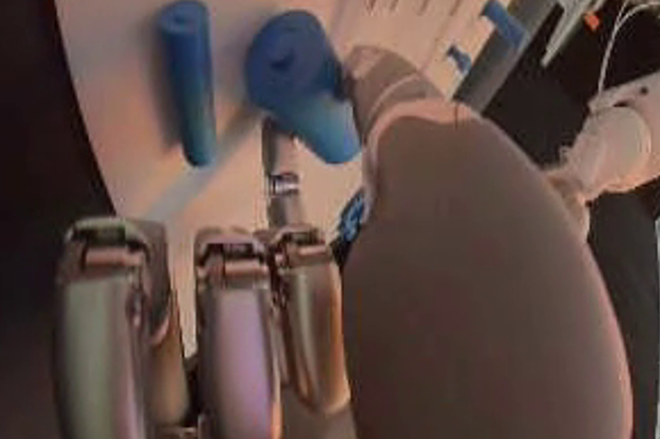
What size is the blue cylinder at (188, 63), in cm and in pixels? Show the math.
Actual span ≈ 4.8 cm
Opposite edges: (179, 1), (204, 165)
Span in pixels = √((204 − 179)² + (165 − 1)²) = 166 px
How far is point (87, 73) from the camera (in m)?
0.07
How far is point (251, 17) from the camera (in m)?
0.10
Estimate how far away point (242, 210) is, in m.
0.18
